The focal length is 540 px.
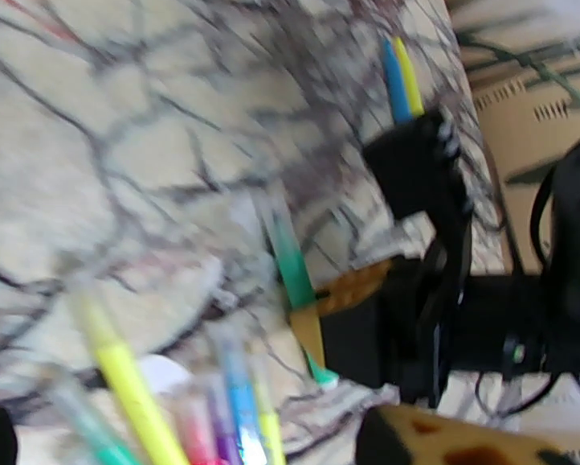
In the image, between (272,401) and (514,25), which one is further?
(514,25)

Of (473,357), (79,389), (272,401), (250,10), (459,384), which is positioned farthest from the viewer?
(459,384)

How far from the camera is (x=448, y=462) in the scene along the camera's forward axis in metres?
0.080

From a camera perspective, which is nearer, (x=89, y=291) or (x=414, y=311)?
(x=89, y=291)

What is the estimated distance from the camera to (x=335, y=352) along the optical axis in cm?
29.2

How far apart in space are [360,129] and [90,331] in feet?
0.947

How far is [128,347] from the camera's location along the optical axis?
0.741ft

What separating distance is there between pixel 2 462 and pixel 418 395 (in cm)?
22.0

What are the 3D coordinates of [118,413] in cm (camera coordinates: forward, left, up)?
(22.8, 7.5, -8.5)

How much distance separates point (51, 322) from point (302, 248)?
179 mm

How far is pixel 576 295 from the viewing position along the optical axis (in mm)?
204

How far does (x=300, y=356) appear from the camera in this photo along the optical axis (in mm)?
337

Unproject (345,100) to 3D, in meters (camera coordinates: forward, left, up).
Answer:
(0.419, -0.045, 0.104)

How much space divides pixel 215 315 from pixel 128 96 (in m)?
0.123

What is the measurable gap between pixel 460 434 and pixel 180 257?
0.682 feet

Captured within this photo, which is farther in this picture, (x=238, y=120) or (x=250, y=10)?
(x=250, y=10)

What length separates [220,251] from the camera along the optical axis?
29.3 centimetres

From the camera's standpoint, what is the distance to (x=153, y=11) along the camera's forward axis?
27.3 cm

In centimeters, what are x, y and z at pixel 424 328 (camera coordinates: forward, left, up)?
(24.7, -6.5, -4.6)

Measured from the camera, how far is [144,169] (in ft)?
0.844

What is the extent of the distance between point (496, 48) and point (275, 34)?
51.4 centimetres

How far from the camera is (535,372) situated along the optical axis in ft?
0.821

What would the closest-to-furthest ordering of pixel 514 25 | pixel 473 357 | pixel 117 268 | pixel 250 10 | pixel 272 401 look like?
pixel 117 268
pixel 473 357
pixel 272 401
pixel 250 10
pixel 514 25
